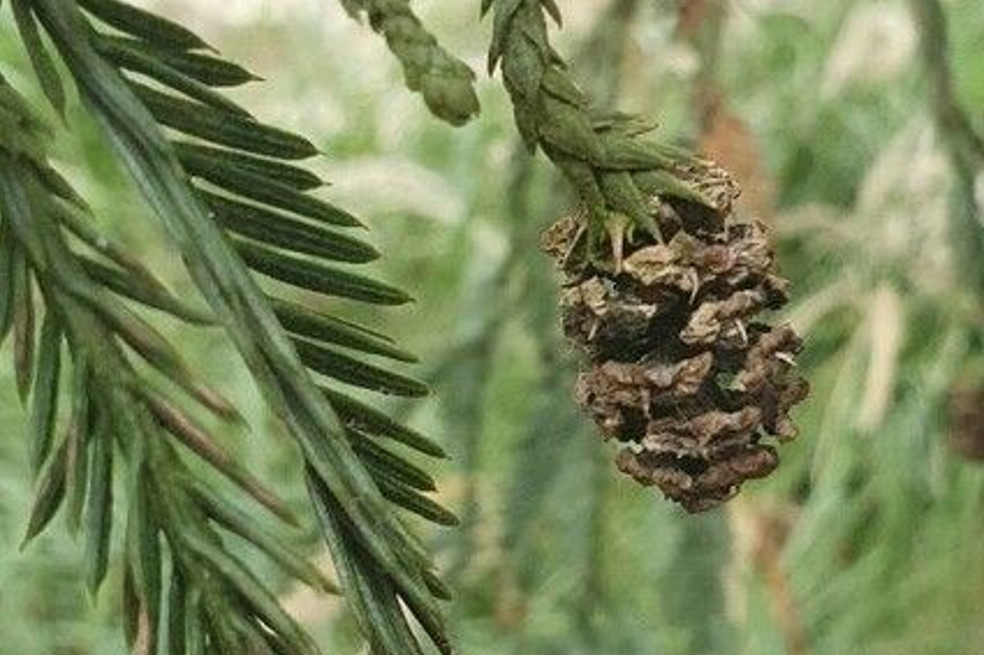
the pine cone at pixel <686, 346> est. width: 1.5 centimeters
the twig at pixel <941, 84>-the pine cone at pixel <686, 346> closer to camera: the pine cone
